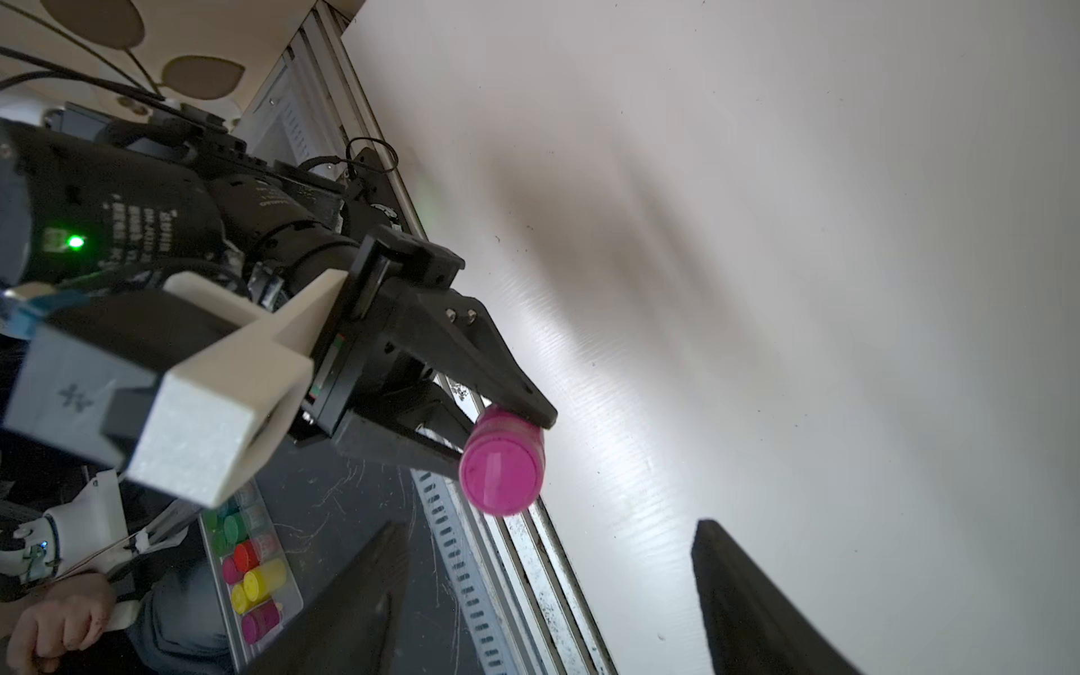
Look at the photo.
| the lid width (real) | 3 centimeters |
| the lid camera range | 15 centimeters |
